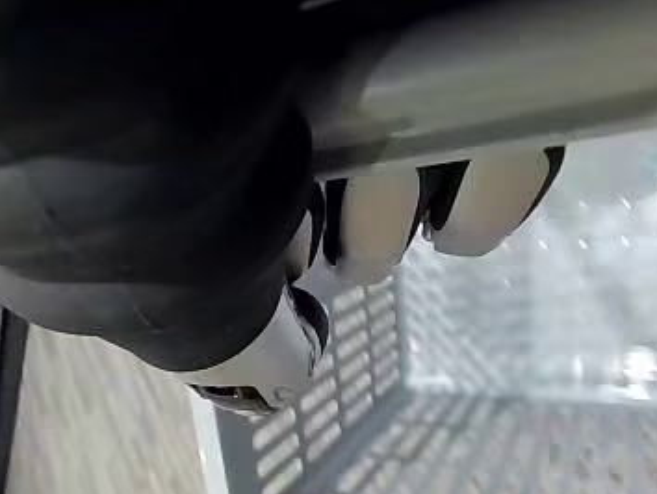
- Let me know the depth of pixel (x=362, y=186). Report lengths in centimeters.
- Pixel (x=362, y=186) has a depth from the camera of 8.9cm.
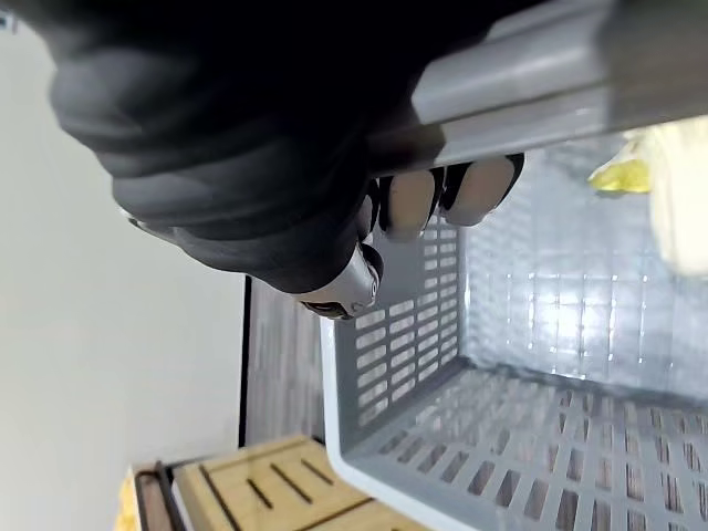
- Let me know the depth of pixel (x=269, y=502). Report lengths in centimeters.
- Pixel (x=269, y=502) has a depth from the camera of 82.8cm.
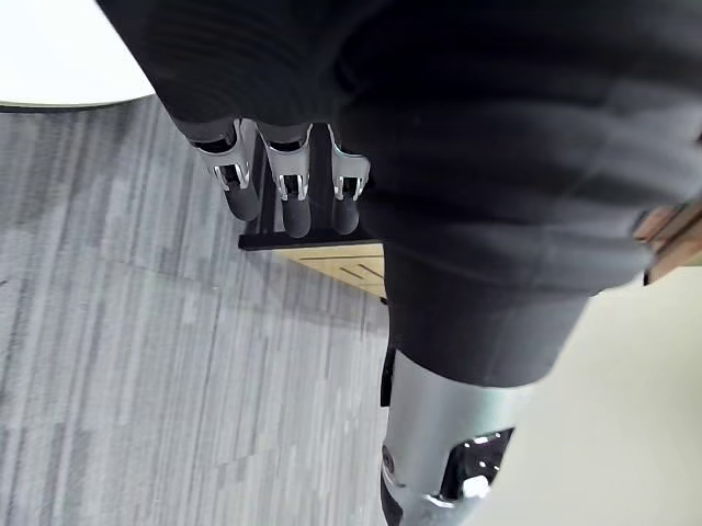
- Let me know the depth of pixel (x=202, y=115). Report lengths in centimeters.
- Pixel (x=202, y=115) has a depth from the camera of 9.3cm.
